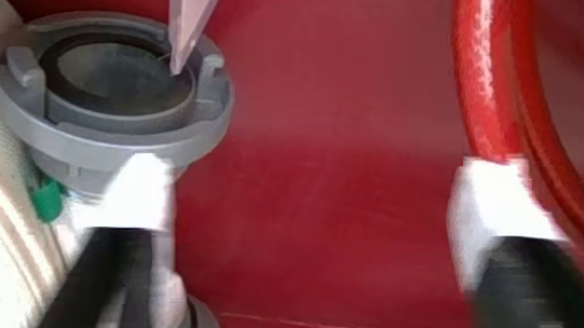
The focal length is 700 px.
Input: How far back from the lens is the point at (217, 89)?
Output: 0.320 metres
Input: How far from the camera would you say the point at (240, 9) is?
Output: 0.350 metres
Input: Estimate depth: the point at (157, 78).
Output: 0.325 metres
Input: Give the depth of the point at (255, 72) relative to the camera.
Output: 0.375 metres
